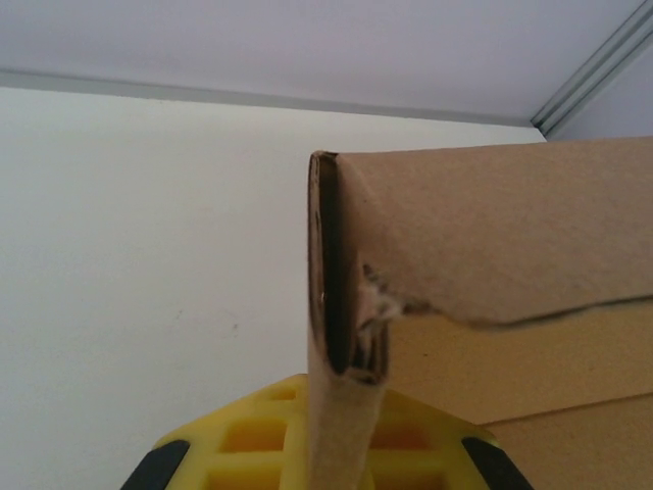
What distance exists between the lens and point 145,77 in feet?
1.325

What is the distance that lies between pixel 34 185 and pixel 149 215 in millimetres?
81

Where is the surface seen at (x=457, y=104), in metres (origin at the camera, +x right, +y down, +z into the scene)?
(0.196, -0.205, 0.581)

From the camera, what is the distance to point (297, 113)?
0.441 meters

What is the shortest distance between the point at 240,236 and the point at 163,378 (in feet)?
0.405

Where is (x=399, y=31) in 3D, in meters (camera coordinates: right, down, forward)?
(0.087, -0.242, 0.451)

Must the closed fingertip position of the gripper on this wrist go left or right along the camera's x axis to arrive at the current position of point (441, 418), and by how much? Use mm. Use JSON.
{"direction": "right", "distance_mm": 19}

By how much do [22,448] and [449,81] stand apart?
56.8cm

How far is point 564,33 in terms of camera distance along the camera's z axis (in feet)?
1.704

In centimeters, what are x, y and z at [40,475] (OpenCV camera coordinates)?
(-14.5, 11.8, 20.3)

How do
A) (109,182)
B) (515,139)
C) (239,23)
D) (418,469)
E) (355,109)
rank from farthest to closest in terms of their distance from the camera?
(515,139) > (355,109) > (239,23) > (109,182) > (418,469)

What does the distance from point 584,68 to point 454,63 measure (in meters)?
0.219

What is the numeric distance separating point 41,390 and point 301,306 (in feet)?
0.557

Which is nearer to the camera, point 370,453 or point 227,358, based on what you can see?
point 370,453

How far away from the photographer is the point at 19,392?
0.219 m

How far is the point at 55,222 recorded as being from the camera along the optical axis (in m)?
0.278

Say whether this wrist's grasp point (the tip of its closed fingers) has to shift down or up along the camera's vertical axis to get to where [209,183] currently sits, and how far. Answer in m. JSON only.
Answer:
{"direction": "up", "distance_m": 0.088}

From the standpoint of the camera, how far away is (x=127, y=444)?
223mm

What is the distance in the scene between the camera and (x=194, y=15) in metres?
0.370

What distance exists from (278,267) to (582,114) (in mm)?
553

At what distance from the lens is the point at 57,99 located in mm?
337

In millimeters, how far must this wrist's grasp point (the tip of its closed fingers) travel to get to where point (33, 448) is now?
205

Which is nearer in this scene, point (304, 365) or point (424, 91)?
point (304, 365)

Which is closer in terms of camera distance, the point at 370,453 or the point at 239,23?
the point at 370,453

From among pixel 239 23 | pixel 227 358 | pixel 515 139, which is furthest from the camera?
pixel 515 139

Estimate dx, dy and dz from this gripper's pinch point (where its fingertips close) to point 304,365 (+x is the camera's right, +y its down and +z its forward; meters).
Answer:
(-0.015, 0.051, 0.190)

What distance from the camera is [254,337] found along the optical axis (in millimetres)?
283
